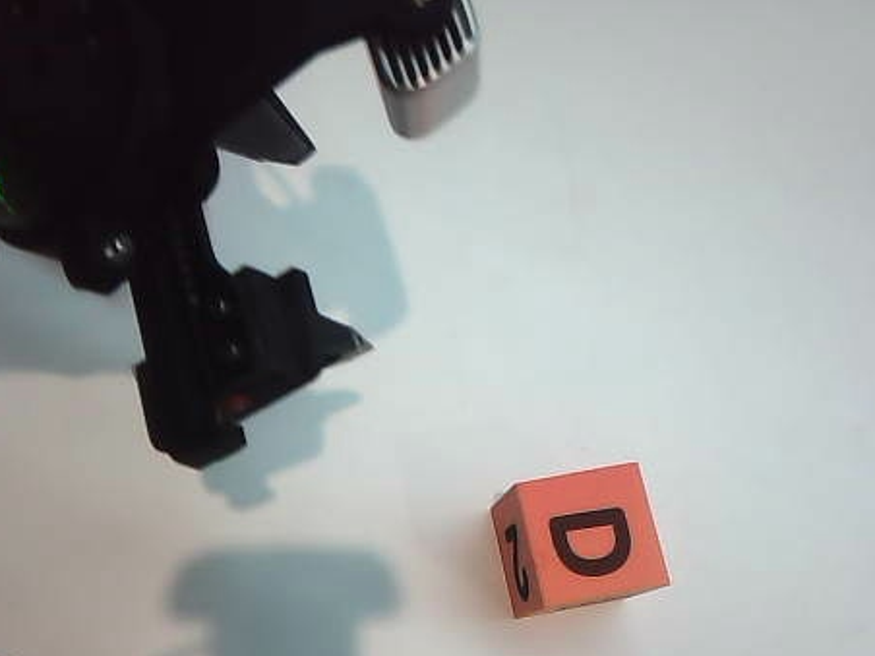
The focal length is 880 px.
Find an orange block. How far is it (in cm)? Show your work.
Position in the image: (583, 538)
Opposite edges: (499, 554), (655, 523)
Size in the image = sqrt((655 - 499)^2 + (554 - 523)^2) = 159 px
Real size ≈ 6.7 cm
Depth = focal length * real size / size in the image = 880 * 6.7 / 159 = 37.1 cm
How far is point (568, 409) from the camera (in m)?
0.410
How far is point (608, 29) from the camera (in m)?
0.463
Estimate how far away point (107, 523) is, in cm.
37.7
